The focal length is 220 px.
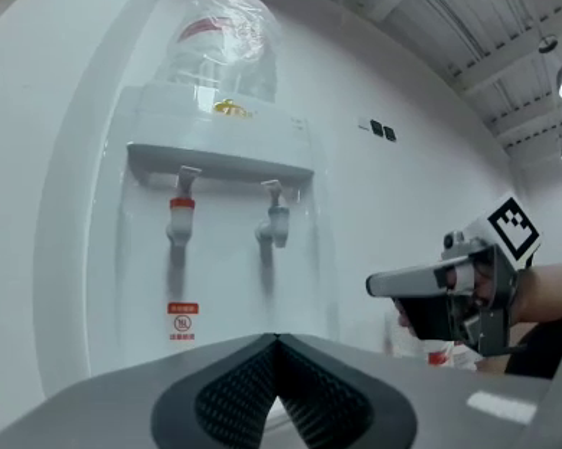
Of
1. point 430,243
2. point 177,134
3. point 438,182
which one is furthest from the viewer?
point 438,182

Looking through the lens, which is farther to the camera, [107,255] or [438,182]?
[438,182]

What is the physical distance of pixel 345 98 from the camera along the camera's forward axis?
1174mm

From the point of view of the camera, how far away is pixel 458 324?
193 mm

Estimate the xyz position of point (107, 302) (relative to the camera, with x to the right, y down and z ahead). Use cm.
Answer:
(-17.3, 7.9, 17.3)

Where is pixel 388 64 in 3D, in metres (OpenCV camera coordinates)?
(0.975, -1.440, 1.599)

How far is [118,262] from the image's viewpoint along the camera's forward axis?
193mm

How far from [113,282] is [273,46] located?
58.5 centimetres

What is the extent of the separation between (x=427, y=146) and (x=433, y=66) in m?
1.93

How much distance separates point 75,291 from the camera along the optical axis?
43.0 cm

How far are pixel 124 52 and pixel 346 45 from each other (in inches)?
60.20

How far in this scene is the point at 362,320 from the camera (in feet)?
2.90

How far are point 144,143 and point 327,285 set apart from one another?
30.0 cm

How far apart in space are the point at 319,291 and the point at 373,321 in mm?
804

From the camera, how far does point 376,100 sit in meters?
1.33

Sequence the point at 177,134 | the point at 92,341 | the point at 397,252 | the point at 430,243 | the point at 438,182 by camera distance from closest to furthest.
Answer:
the point at 92,341 → the point at 177,134 → the point at 397,252 → the point at 430,243 → the point at 438,182

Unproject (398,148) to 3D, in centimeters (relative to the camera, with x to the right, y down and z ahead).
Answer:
(76.8, -49.4, 129.4)

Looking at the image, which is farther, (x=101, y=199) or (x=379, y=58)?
(x=379, y=58)

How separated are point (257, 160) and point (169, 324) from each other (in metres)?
0.23

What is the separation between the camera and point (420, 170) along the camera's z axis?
136.2cm

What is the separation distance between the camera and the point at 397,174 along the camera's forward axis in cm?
122.1

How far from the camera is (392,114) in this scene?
1.38 meters

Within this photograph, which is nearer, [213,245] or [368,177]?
[213,245]
